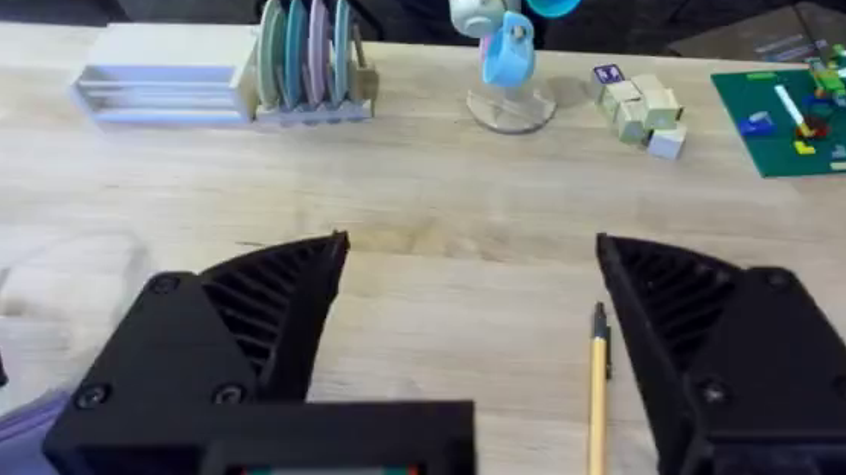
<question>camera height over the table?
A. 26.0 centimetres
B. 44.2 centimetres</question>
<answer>B.</answer>
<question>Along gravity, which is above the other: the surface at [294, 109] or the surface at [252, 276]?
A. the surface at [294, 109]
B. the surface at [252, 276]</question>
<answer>B.</answer>
